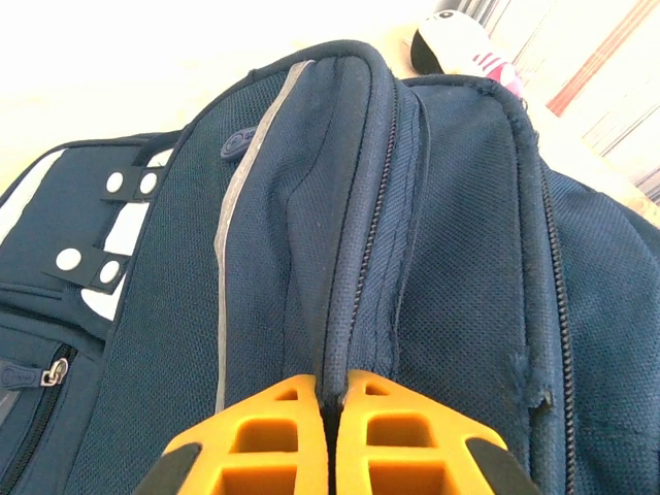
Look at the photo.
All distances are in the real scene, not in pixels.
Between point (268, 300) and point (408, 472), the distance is 0.078 m.
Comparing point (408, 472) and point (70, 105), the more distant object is point (70, 105).
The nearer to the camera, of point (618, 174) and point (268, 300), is point (268, 300).
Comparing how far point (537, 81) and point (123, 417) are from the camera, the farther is point (537, 81).
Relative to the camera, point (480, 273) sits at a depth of 0.109 m.
